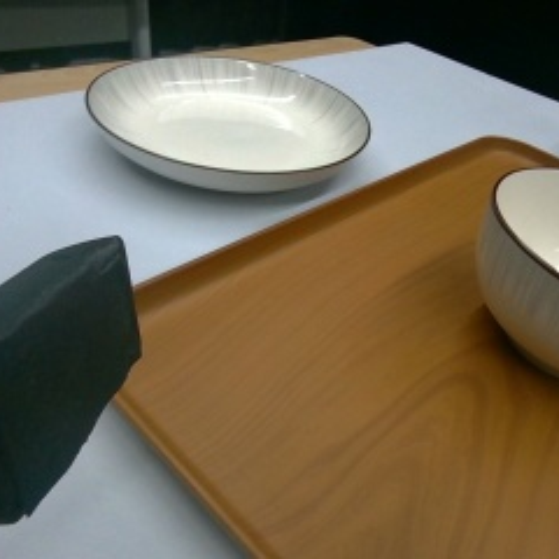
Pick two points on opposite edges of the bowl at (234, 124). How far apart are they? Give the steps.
True span ≈ 17.2 cm
Edges: (90, 111), (368, 136)
Span in pixels = sqrt((368 - 90)^2 + (136 - 111)^2) = 279 px
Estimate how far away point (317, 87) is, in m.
0.390
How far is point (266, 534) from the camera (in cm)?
15.3
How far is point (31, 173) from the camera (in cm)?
28.5
